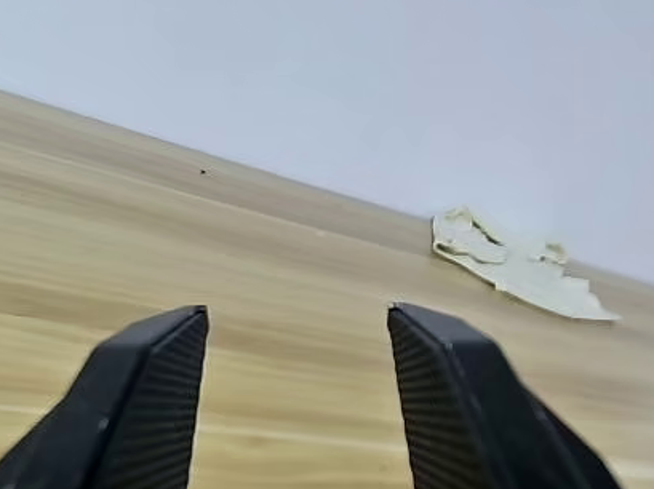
How far off is pixel (103,240) from whoever took this picture? Measure in centimetres. A rough figure will do.
33 cm
How far off is pixel (429,122) from whoever took this picture? Measure in centimetres. A rough figure will do.
63 cm
How far off is pixel (87,298) from whoever took this picture? Measure in centimetres. A rough figure will do.
26 cm
